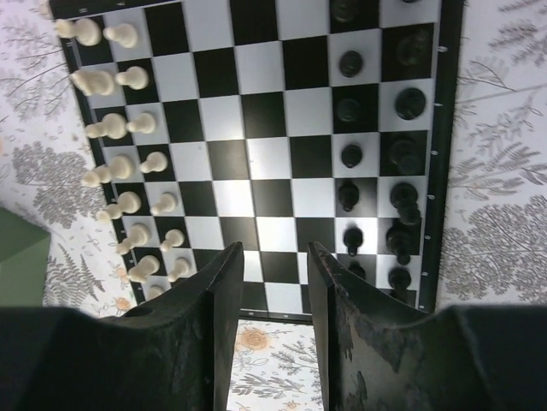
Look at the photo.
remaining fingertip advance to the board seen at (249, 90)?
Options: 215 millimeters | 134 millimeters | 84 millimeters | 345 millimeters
134 millimeters
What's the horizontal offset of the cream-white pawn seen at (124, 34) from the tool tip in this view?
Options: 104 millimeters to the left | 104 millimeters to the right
104 millimeters to the left
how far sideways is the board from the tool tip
17 millimeters to the left
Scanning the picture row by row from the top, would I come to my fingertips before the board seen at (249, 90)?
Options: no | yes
no
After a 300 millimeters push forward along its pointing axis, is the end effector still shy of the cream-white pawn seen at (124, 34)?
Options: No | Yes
No
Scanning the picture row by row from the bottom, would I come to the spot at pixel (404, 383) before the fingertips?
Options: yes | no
yes
